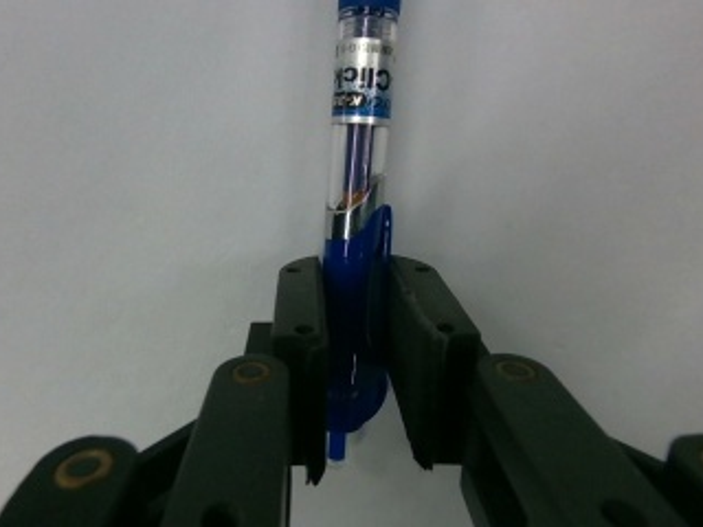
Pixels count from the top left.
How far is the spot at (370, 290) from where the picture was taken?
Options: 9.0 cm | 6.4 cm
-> 9.0 cm
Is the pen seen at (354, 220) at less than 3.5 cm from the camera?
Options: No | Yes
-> No
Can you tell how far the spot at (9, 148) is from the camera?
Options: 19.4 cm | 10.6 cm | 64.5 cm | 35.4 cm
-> 10.6 cm
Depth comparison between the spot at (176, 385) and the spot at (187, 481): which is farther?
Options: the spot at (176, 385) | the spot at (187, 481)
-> the spot at (176, 385)
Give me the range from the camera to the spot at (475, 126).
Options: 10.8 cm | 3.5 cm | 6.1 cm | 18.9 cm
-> 10.8 cm
